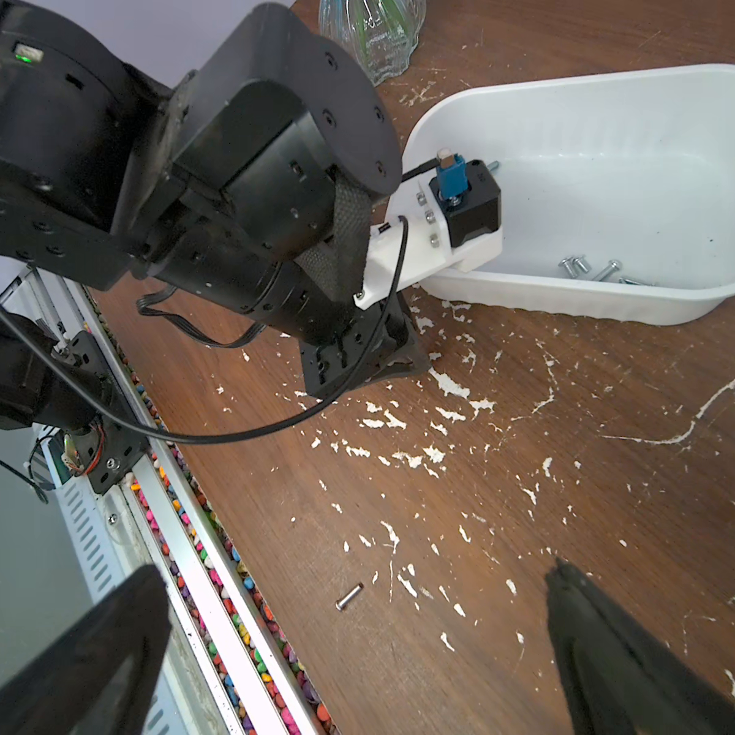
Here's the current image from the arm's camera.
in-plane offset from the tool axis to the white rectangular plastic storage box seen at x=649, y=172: right: 0.232 meters, up: 0.064 meters
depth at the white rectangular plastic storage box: 0.325 meters
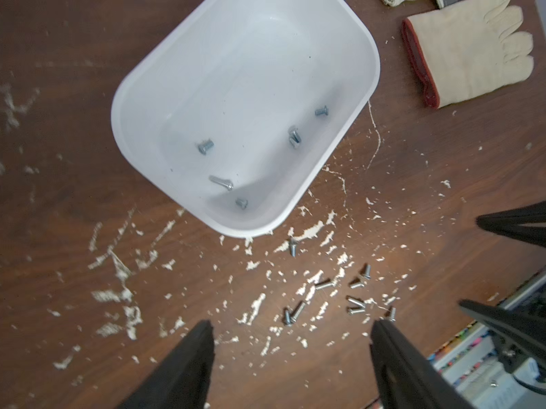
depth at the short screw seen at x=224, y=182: 0.251 meters
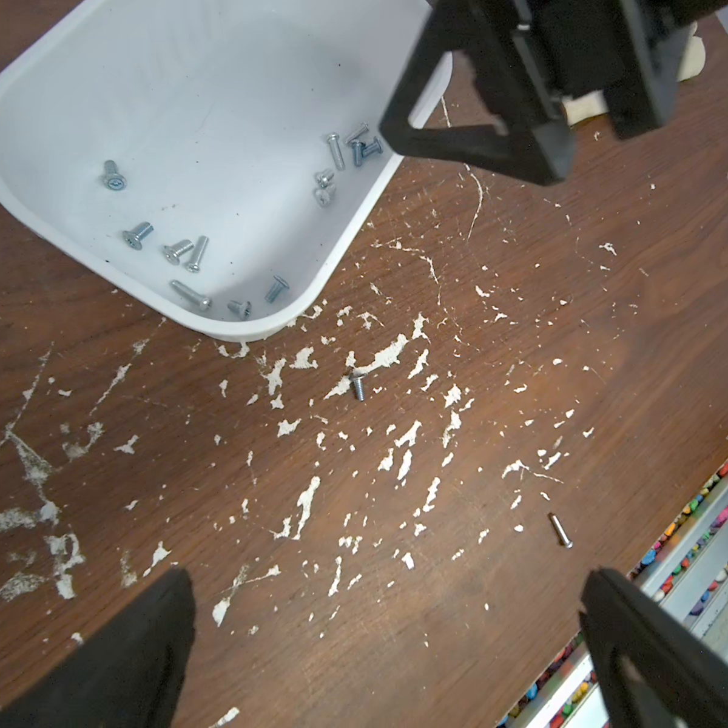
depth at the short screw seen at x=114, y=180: 0.239 meters
